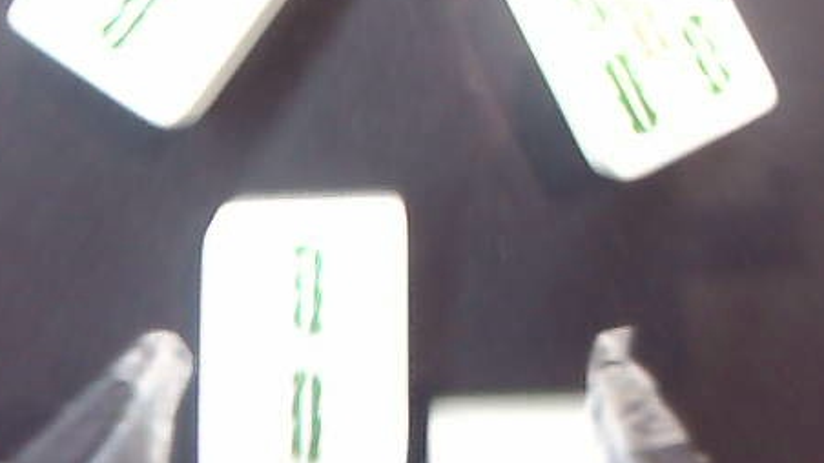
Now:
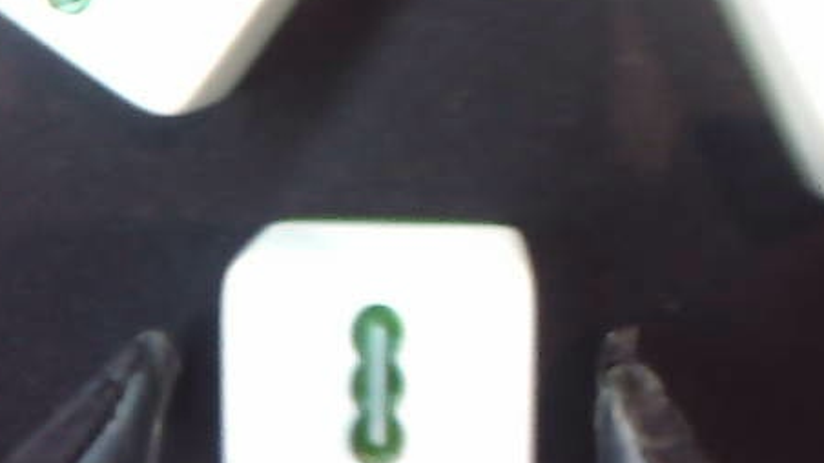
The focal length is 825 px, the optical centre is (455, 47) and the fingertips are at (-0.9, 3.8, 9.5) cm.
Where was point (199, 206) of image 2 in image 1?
[180, 197]
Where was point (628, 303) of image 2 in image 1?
[475, 251]
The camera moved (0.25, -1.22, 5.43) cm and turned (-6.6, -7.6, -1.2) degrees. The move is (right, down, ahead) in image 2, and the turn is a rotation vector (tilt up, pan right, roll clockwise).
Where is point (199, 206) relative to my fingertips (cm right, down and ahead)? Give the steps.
Same point in image 1: (180, 197)
Lens distortion: small
Corrected for the turn = (180, 197) rotated by (6.6, 7.6, 1.2) degrees = (298, 93)
Disparity in y = 93 - 206 = -113 px
Pixels from centre = 93 - 47 = 46 px
Depth = (focal length × move down - pixels from centre × move ahead) / disparity = (825 × (-1.22) - 46 × 5.43) / (-113) = (-1006.5 - 249.78) / (-113) = -1256.28 / (-113) = 11.1 cm
Right of the camera = (x - centre x) × depth / focal length = (199 - 455) × 11.1 / 825 = -3.4 cm
Down from the camera = (y - centre y) × depth / focal length = (206 - 47) × 11.1 / 825 = 2.1 cm
From the fingertips = (right, down, depth) - fingertips = (-3.4, 2.1, 11.1) - (-0.9, 3.8, 9.5) = (-2.5, -1.7, 1.6) cm
If I closed now, would that point be between the fingertips? no
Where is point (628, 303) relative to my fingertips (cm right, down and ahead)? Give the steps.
Same point in image 1: (475, 251)
Lens distortion: small
Corrected for the turn = (475, 251) rotated by (6.6, 7.6, 1.2) degrees = (581, 156)
Disparity in y = 156 - 303 = -147 px
Pixels from centre = 156 - 47 = 109 px
Depth = (focal length × move down - pixels from centre × move ahead) / disparity = (825 × (-1.22) - 109 × 5.43) / (-147) = (-1006.5 - 591.87) / (-147) = -1598.37 / (-147) = 10.9 cm
Right of the camera = (x - centre x) × depth / focal length = (628 - 455) × 10.9 / 825 = 2.3 cm
Down from the camera = (y - centre y) × depth / focal length = (303 - 47) × 10.9 / 825 = 3.4 cm
From the fingertips = (right, down, depth) - fingertips = (2.3, 3.4, 10.9) - (-0.9, 3.8, 9.5) = (3.2, -0.4, 1.4) cm
If I closed now, would that point be between the fingertips? maybe
